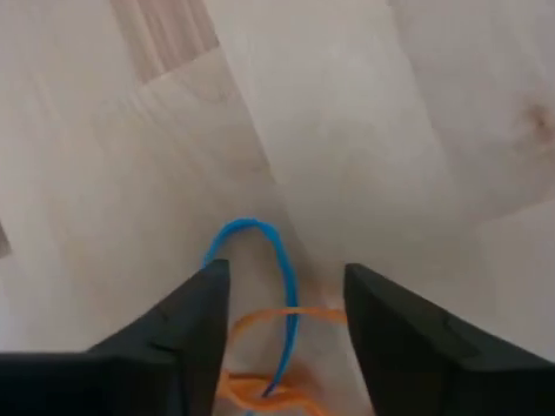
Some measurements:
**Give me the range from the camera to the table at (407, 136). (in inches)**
4.3 in

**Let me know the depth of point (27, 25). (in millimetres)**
116 mm

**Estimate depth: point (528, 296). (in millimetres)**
112 mm

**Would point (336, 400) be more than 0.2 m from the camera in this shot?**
no

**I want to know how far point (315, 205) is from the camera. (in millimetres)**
114 mm

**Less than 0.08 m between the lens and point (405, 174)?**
no

